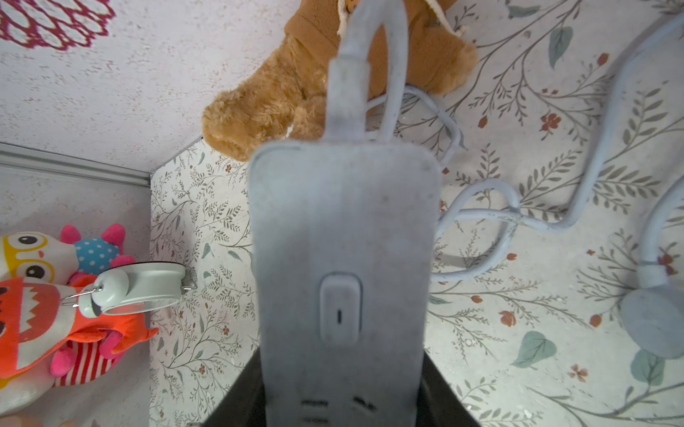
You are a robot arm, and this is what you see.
In the comparison between the mat near <207, 221> and the teddy bear near <266, 107>, the closer to the camera is the teddy bear.
